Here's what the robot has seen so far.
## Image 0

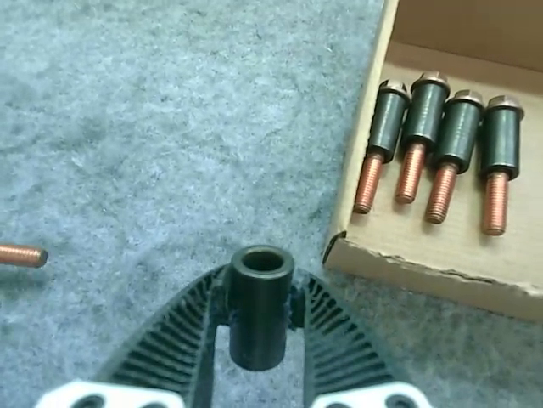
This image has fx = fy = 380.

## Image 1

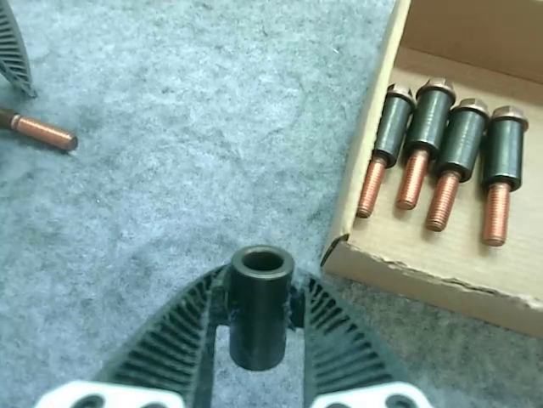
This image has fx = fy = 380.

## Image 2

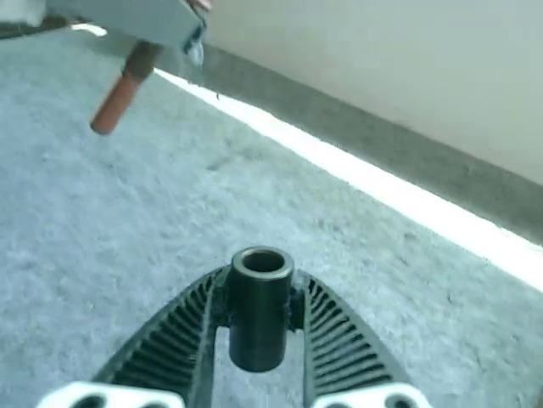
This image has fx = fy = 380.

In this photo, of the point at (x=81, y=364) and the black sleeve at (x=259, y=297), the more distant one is the point at (x=81, y=364).
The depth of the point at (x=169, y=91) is 478 mm.
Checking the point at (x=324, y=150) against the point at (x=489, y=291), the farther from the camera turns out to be the point at (x=324, y=150).
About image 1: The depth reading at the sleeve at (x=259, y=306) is 111 mm.
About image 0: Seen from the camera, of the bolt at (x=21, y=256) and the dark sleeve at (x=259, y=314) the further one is the bolt.
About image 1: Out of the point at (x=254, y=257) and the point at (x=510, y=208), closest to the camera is the point at (x=254, y=257).
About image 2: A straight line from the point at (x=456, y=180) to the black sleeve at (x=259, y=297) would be 343 mm long.
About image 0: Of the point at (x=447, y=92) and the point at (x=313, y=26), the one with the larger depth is the point at (x=313, y=26).
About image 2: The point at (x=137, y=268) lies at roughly 271 mm from the camera.
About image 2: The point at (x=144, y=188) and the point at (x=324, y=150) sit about 189 mm from each other.
